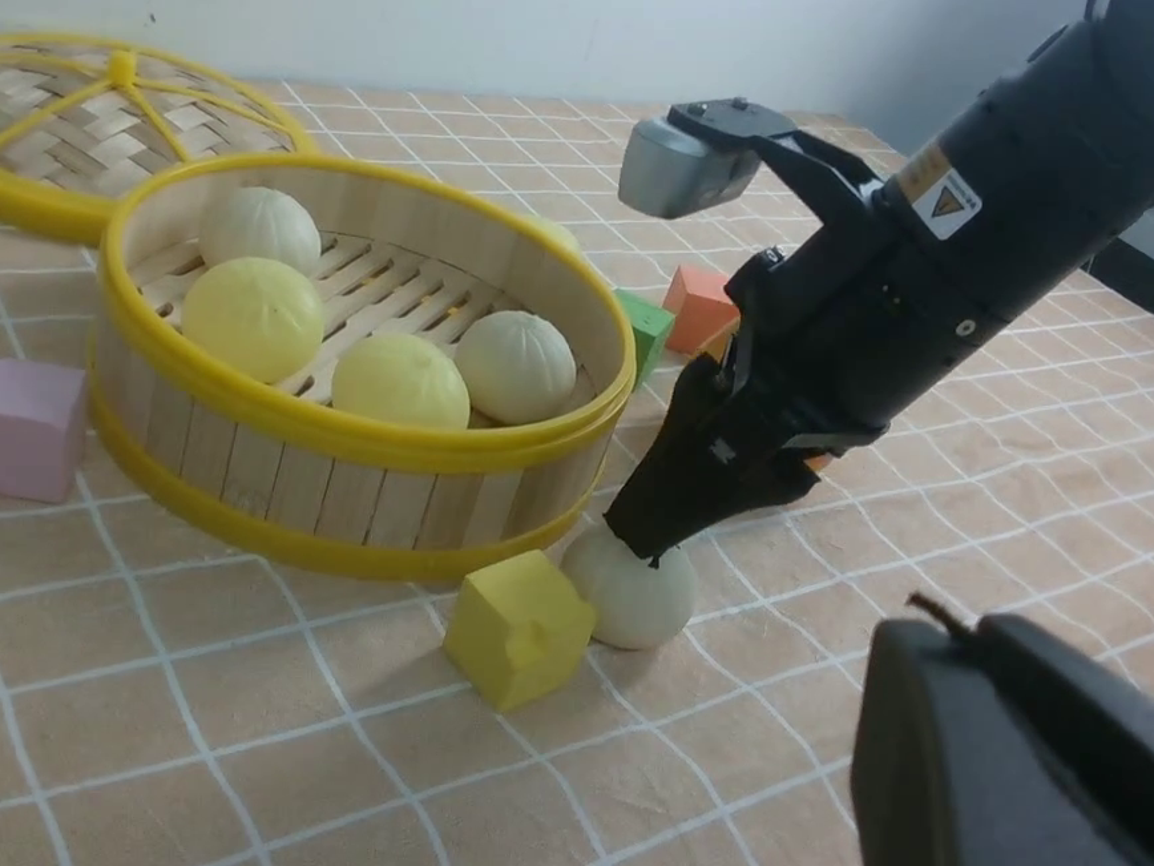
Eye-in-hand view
If this image were a map with north pointing down, which of the yellow bun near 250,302 or the yellow cube near 521,621 would lie further north?
A) the yellow cube
B) the yellow bun

A

If this photo were printed on clear film and viewed from the back, would the yellow bun be on the right or left of the yellow cube near 521,621?
A) left
B) right

B

If I want to set a napkin beside the yellow bun on the side facing the yellow cube near 521,621, which side of the yellow bun is that in the image, left or right?
A) left
B) right

B

